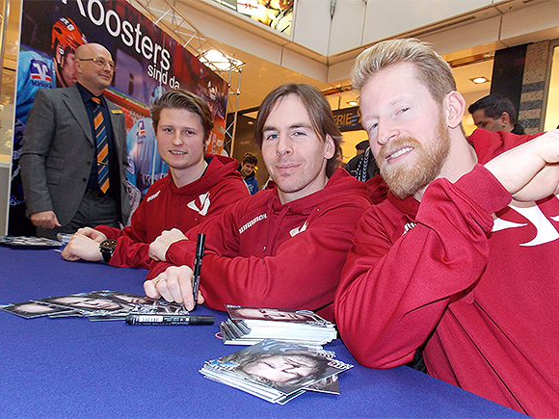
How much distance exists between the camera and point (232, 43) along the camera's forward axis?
699 centimetres

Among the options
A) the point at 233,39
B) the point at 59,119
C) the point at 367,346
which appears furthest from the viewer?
the point at 233,39

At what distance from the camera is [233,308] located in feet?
3.45

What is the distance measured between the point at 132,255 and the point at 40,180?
63.2 inches

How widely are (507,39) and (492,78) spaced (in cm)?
58

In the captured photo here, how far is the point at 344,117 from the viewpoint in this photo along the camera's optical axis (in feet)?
26.1

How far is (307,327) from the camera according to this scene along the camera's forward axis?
3.05ft

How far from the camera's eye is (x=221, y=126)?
641 cm

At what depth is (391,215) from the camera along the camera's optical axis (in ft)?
4.03

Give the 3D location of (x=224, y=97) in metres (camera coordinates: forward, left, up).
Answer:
(6.46, 0.90, 1.82)

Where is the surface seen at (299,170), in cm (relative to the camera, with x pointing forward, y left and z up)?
(165, -8, 16)

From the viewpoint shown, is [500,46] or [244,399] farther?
[500,46]

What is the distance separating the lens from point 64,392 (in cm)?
63

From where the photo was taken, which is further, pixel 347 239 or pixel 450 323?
pixel 347 239

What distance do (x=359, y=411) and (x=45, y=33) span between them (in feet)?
11.5

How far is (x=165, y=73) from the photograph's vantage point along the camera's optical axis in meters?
4.69

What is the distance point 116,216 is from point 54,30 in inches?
60.9

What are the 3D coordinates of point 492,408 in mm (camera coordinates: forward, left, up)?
(706, -382, -359)

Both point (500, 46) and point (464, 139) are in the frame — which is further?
point (500, 46)

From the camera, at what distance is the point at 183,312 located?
1.14 m

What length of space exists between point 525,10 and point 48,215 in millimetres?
6056

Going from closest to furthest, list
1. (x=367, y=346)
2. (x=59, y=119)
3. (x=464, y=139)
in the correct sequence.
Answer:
(x=367, y=346), (x=464, y=139), (x=59, y=119)

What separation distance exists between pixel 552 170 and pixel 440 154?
320 mm
